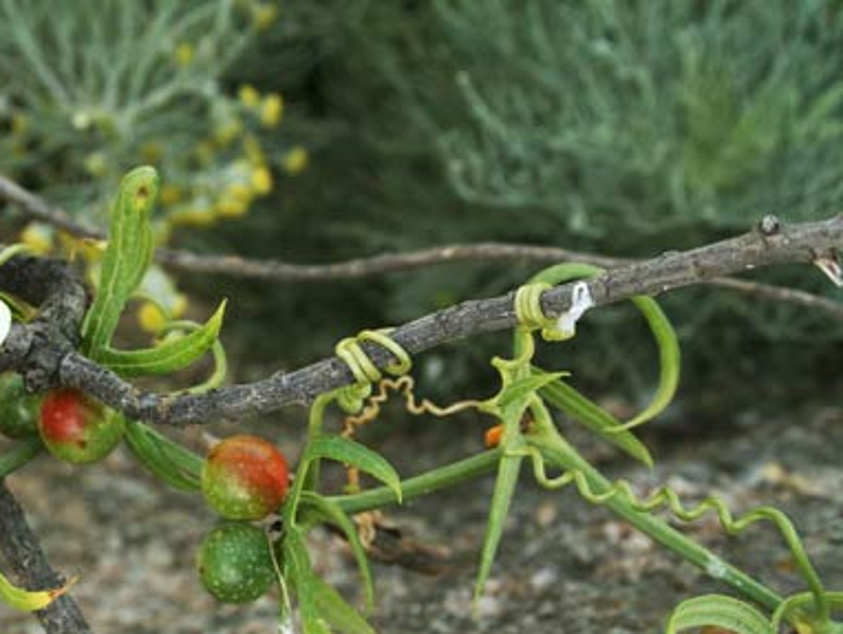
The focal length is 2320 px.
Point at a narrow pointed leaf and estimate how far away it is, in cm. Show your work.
Location: (594, 418)
Edge pixels: (532, 370), (654, 462)
Apparent size = √((654 − 532)² + (462 − 370)²) = 153 px
Real size ≈ 1.6 cm
Depth = focal length × real size ÷ apparent size = 2320 × 1.6 ÷ 153 = 24.3 cm
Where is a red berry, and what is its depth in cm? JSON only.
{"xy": [246, 478], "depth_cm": 23.7}
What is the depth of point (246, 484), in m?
0.237
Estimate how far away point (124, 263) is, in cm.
24.0
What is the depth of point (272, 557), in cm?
24.1
